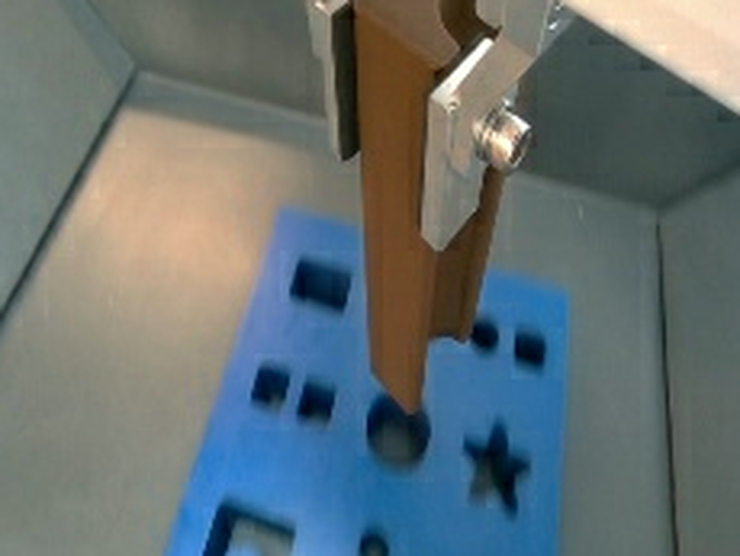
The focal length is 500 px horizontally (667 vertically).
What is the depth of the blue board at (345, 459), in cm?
31.4
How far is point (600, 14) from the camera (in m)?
0.072
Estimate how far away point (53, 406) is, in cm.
38.0
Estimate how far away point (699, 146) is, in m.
0.416
